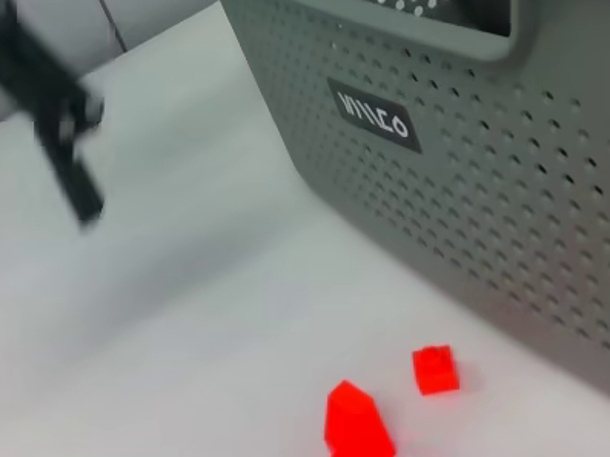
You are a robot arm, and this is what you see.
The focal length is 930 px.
I'm wondering whether the red block at [435, 370] is less wide than 4 cm.
Answer: Yes.
From the grey-green storage bin at [513, 193], how far is the red block at [435, 370] (cm)?
Answer: About 10.1 cm apart.
Which lies at the greater depth: the red block at [435, 370] or the grey-green storage bin?
Answer: The red block is deeper.
